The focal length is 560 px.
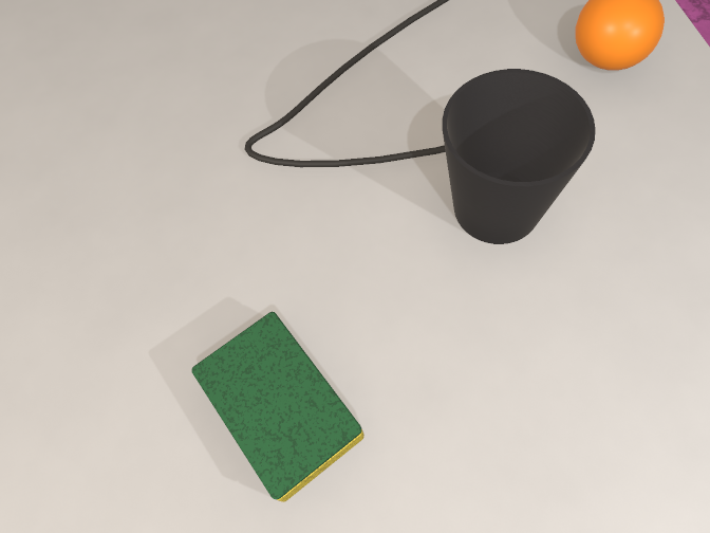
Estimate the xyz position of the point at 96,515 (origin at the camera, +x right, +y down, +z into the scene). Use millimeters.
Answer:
(-158, 152, 347)

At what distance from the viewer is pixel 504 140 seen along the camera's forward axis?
40.1cm

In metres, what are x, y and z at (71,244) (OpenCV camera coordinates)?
(-0.219, -0.017, 0.437)

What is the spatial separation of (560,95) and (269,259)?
0.23 m

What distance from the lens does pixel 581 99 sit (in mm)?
341

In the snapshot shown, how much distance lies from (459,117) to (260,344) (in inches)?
7.68

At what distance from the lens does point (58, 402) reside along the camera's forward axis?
0.38 m

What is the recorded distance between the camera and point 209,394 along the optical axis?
0.35m

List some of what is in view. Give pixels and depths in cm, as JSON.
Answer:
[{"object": "sponge", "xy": [277, 406], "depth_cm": 34.1}, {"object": "cup", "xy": [514, 147], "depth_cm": 40.5}]

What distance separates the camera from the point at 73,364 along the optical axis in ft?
1.29

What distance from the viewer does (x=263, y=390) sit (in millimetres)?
346

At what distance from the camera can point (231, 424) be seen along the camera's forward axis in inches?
13.32

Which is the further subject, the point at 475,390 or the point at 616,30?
the point at 616,30

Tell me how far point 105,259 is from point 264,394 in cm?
17.9

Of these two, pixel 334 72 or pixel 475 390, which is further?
pixel 334 72

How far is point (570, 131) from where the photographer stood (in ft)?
1.17

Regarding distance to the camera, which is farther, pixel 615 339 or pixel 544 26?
pixel 544 26

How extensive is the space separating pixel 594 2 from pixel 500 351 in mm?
285
